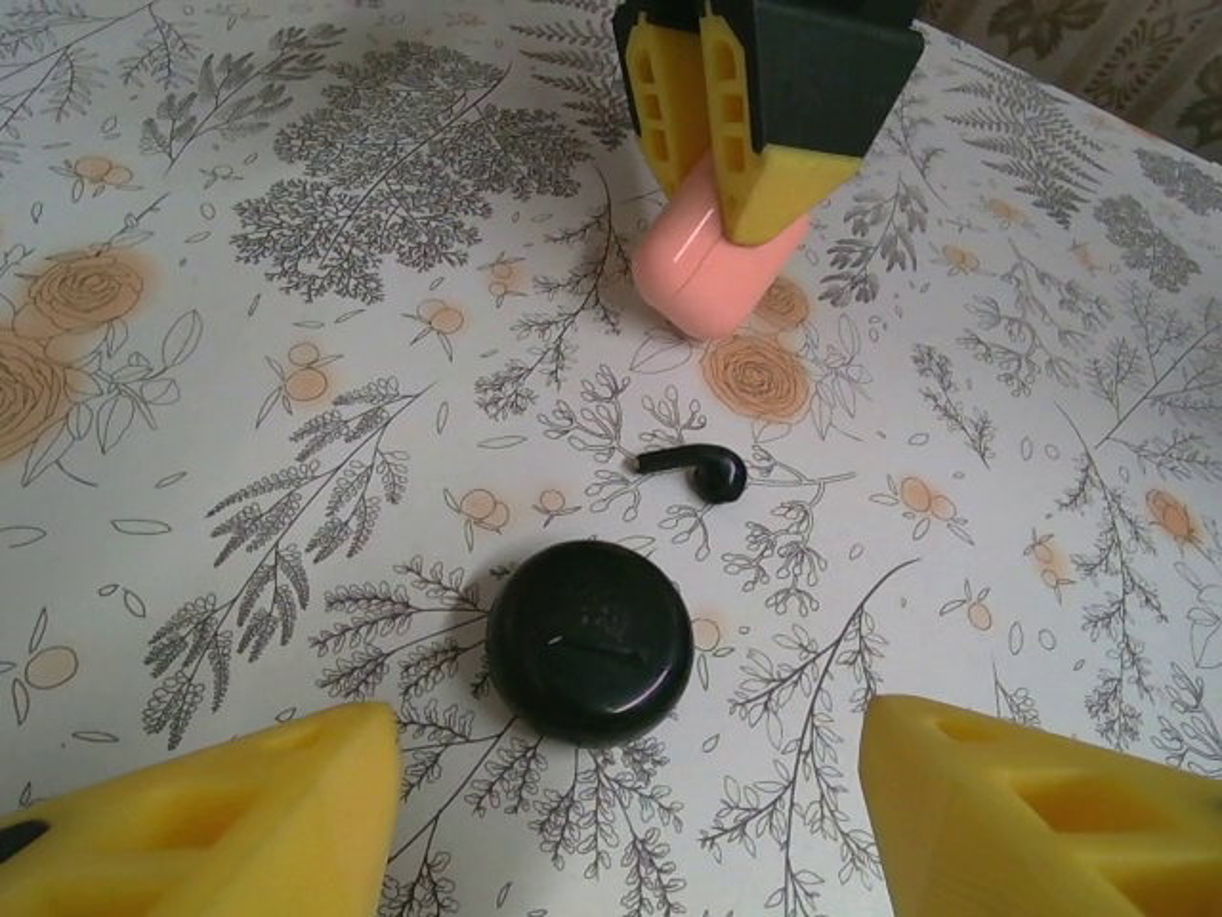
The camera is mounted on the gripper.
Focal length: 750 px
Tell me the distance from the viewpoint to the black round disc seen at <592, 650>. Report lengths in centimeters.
16.5 centimetres, roughly.
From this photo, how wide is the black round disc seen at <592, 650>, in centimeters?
Close to 4.7 centimetres.
